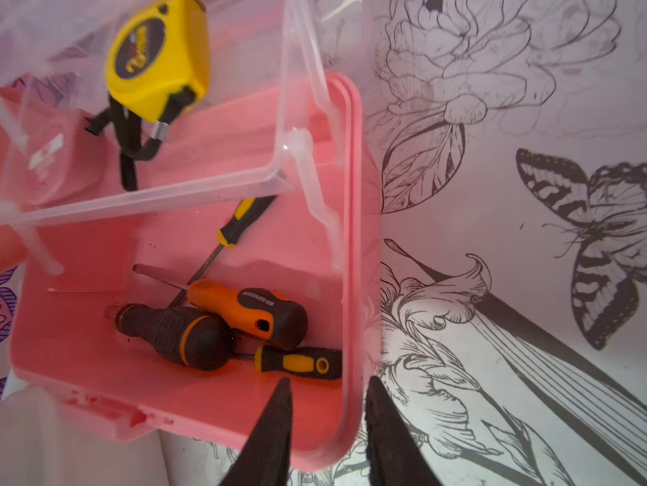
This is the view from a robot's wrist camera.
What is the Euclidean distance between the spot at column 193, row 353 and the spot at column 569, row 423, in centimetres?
About 20.1 centimetres.
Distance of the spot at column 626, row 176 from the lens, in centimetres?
About 12.9 centimetres.
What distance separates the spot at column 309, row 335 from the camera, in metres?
About 0.179 metres.
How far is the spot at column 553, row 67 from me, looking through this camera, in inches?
About 5.9 inches.
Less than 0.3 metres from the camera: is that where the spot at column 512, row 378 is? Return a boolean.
True
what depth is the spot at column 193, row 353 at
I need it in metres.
About 0.173 metres.
